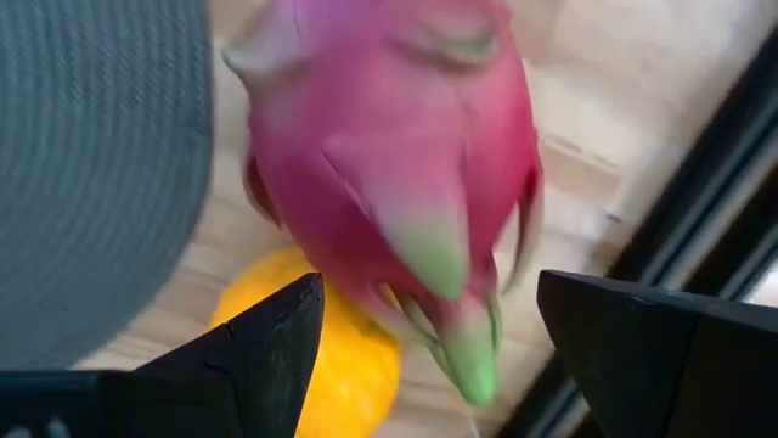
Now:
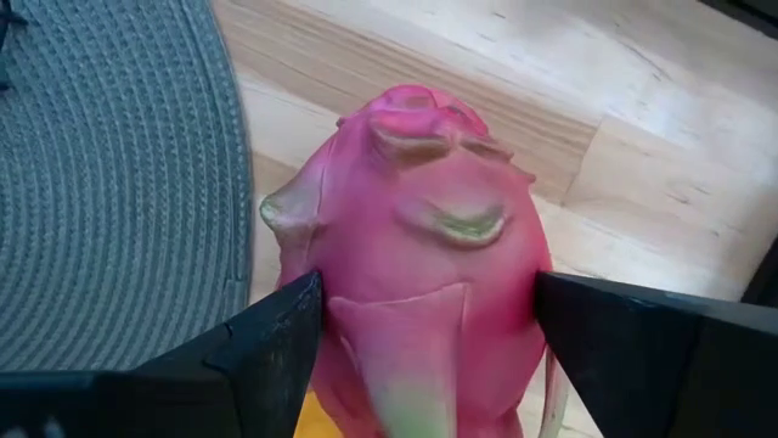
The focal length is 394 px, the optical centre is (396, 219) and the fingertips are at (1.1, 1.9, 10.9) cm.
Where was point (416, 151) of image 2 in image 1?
out of view
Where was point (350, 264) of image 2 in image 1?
[344, 99]
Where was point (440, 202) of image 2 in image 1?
[435, 20]
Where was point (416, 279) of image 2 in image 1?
[418, 108]
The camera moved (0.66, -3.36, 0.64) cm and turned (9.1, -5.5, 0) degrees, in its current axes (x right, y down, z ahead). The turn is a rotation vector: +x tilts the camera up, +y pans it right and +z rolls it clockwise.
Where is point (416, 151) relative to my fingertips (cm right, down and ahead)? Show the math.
Match in image 1: out of view, so can't triangulate
Depth ~ 9.7 cm
Right of the camera = (x - centre x) * depth / focal length = (416 - 396) * 9.7 / 394 = 0.5 cm
Down from the camera = (y - centre y) * depth / focal length = (151 - 219) * 9.7 / 394 = -1.7 cm
From the fingertips = (right, down, depth) - fingertips = (0.5, -1.7, 9.7) - (1.1, 1.9, 10.9) = (-0.6, -3.6, -1.2) cm
Would closing now pinch that exact spot? no
